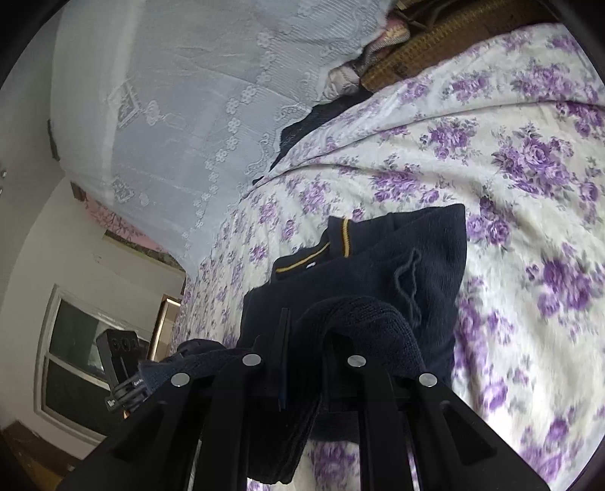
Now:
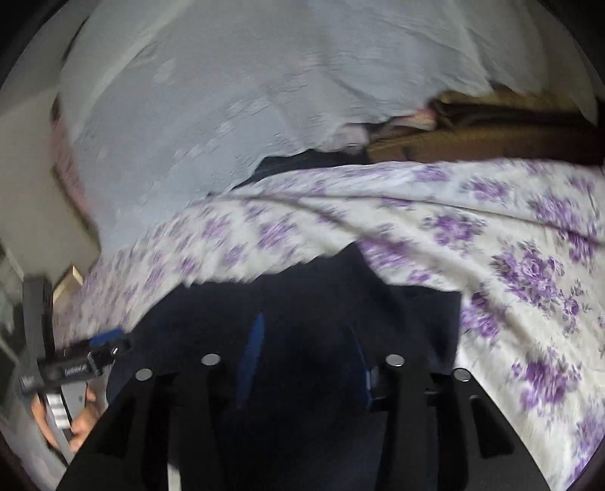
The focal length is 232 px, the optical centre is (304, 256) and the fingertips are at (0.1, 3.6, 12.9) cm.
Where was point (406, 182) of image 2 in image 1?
[395, 109]
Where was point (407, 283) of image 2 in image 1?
[418, 207]
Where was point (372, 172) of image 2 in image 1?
[366, 110]
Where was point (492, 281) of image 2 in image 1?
[494, 181]
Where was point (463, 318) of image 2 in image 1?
[473, 228]
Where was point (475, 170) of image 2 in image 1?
[452, 69]
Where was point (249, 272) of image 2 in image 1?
[305, 237]
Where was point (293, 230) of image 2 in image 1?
[325, 188]
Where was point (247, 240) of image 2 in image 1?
[294, 211]
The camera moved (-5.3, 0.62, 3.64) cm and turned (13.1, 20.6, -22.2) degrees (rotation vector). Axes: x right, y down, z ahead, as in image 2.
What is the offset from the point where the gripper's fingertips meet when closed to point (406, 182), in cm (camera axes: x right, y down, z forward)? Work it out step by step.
Same point in image 1: (395, 109)
Lens distortion: too large to triangulate
Depth by eye ~ 24.2 cm
Right of the camera ~ 11.9 cm
Down from the camera ~ -8.7 cm
Offset = (right, down, depth) - fingertips = (11.9, -8.7, 24.2) - (0.1, 3.6, 12.9) = (11.8, -12.3, 11.3) cm
If I closed now, would that point be between the fingertips? no
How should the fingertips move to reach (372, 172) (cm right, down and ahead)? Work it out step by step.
Same point in image 1: (366, 110)
Lens distortion: too large to triangulate
Depth by eye ~ 28.3 cm
Right of the camera ~ 9.1 cm
Down from the camera ~ -11.2 cm
Offset = (right, down, depth) - fingertips = (9.1, -11.2, 28.3) - (0.1, 3.6, 12.9) = (9.0, -14.8, 15.4) cm
If I closed now, would that point be between the fingertips? no
